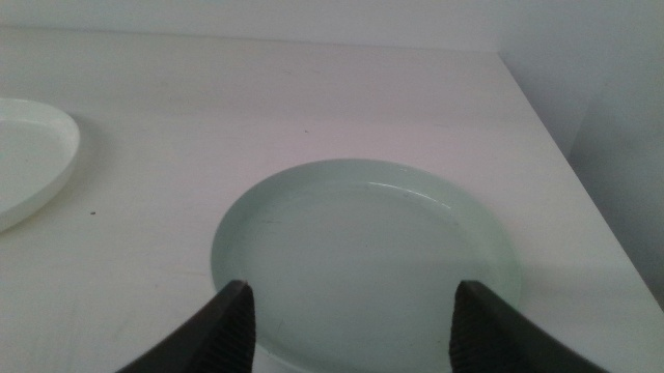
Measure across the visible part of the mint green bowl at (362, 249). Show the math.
True span ≈ 18.8 cm
Edge pixels: (211, 266), (519, 266)
Apparent span = 519 − 211 = 308 px
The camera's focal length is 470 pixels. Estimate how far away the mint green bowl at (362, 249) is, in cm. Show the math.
Depth = focal length × true span ÷ apparent span = 470 × 18.8 ÷ 308 = 28.7 cm
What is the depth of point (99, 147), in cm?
39.4
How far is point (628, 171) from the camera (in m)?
0.548
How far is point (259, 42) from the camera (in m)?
0.593
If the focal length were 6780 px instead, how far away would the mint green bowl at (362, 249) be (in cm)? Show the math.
Depth = focal length × true span ÷ apparent span = 6780 × 18.8 ÷ 308 = 413.8 cm
